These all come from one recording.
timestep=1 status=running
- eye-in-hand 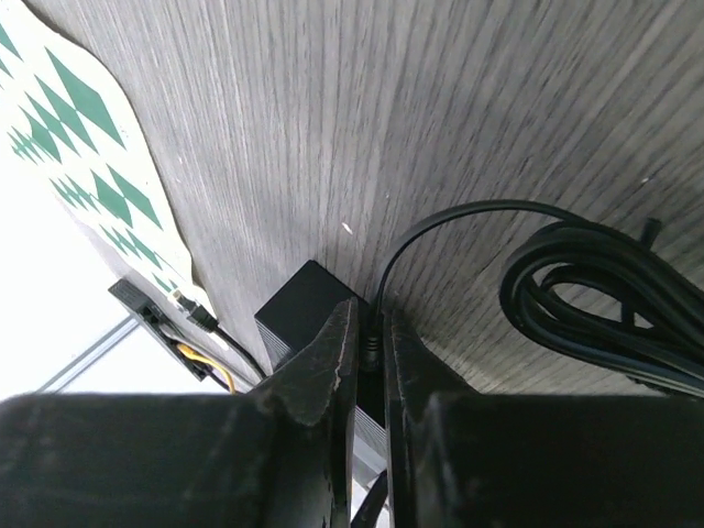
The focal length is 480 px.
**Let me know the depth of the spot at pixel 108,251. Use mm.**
Approx. 583 millimeters

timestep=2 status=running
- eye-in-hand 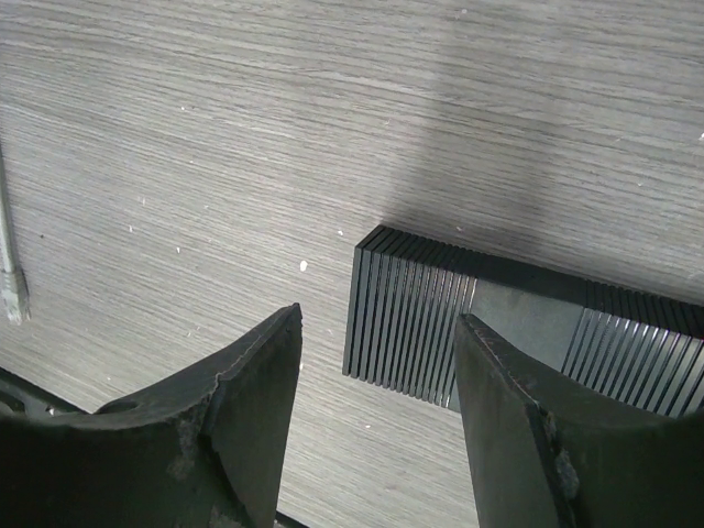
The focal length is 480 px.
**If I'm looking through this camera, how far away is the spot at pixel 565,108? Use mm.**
Approx. 166 millimeters

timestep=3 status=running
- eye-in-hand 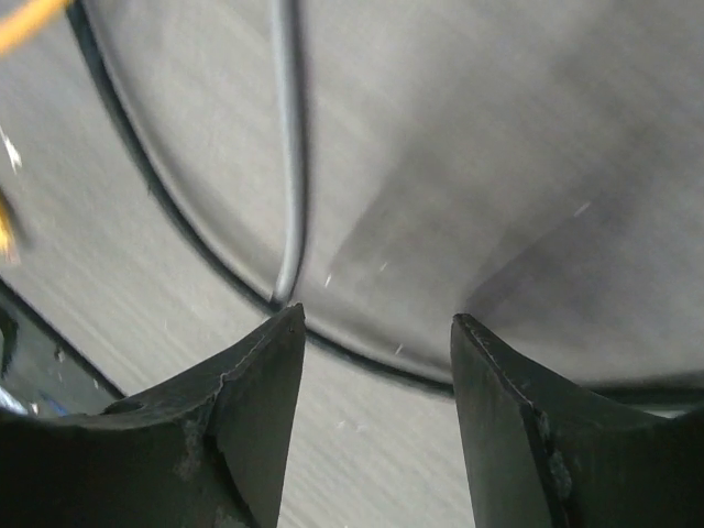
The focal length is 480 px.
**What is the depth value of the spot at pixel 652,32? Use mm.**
Approx. 94 millimeters

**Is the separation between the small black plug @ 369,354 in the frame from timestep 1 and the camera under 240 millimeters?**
Yes

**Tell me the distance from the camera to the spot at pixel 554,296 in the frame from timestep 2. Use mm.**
Approx. 168 millimeters

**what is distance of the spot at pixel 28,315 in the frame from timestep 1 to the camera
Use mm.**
Approx. 711 millimeters

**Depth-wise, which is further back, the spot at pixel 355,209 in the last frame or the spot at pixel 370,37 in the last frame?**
The spot at pixel 355,209 in the last frame

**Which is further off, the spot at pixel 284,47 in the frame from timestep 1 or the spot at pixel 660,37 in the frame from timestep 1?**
The spot at pixel 284,47 in the frame from timestep 1

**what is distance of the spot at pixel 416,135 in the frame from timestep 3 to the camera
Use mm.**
Approx. 129 millimeters

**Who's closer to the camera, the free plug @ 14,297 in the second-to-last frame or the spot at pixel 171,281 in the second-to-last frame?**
The spot at pixel 171,281 in the second-to-last frame

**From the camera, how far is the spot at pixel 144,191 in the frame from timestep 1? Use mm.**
Approx. 256 millimeters

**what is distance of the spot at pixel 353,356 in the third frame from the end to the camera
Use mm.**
Approx. 108 millimeters

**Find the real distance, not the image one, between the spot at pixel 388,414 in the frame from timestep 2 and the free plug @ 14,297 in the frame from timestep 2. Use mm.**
Approx. 292 millimeters

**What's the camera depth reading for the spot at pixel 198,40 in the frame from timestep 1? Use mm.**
Approx. 120 millimeters

